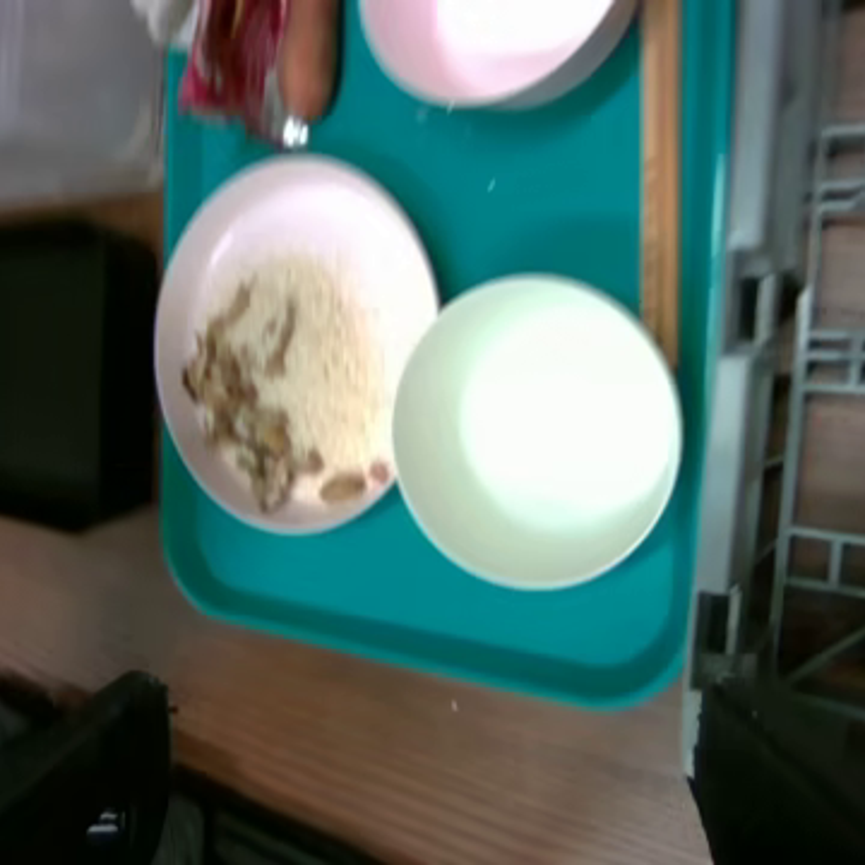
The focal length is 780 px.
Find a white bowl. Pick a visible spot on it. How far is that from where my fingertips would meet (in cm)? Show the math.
Where the fingertips would meet: at (428, 715), depth ≈ 9.5 cm
White bowl: at (537, 433), depth ≈ 33.6 cm
Forward = object depth - fingertip depth = 33.6 - 9.5 = 24.1 cm
Right of the fingertips ≈ 4.6 cm
Down from the fingertips ≈ -3.3 cm
Distance = √(forward² + right² + down²) = √(24.1² + 4.6² + (-3.3)²) = 24.8 cm
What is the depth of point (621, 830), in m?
0.335
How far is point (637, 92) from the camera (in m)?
0.319
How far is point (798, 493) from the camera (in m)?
0.289
